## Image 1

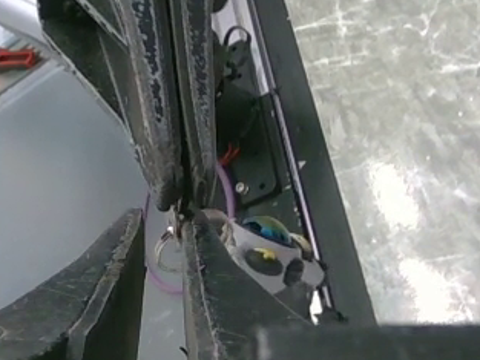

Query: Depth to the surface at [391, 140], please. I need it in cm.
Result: 54.0
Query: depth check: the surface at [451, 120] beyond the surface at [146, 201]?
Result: No.
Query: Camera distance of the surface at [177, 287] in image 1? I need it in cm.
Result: 60.9
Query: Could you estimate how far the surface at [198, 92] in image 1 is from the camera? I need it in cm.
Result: 13.1
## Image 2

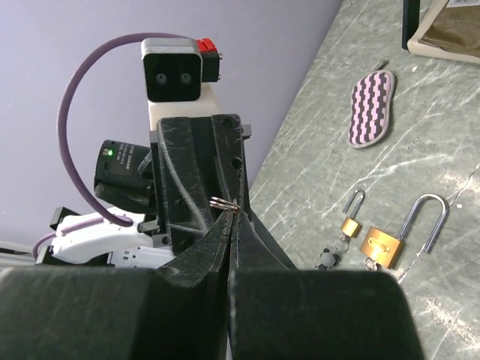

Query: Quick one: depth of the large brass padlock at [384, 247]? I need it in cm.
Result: 44.1
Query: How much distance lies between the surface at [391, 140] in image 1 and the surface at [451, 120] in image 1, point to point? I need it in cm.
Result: 5.2
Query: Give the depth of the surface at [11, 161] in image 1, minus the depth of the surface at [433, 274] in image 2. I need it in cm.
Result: 48.8
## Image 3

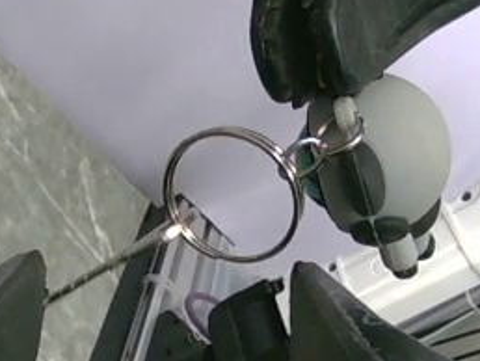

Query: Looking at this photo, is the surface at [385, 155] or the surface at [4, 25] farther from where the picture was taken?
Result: surface at [4, 25]
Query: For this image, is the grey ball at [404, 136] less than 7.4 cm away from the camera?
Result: No.
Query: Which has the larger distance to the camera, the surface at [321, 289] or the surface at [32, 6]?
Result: surface at [32, 6]
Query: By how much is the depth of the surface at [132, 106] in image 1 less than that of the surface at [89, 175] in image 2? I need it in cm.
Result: 58.4
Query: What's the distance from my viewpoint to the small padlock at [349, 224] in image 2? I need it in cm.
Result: 51.4
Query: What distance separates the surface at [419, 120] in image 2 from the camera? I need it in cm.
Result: 47.2
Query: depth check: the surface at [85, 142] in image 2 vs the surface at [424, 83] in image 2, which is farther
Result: surface at [85, 142] in image 2
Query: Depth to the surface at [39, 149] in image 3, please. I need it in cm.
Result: 67.1
